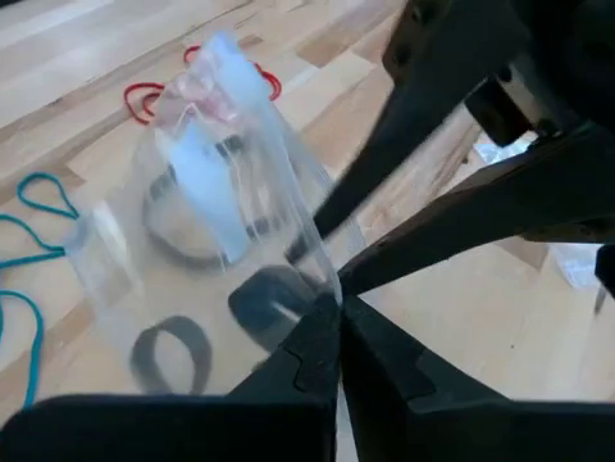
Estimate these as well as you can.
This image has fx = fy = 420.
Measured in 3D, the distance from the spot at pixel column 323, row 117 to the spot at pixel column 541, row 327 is 24.2 centimetres.
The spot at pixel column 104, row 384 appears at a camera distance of 22.3 centimetres.
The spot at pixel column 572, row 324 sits 30.1 centimetres from the camera.
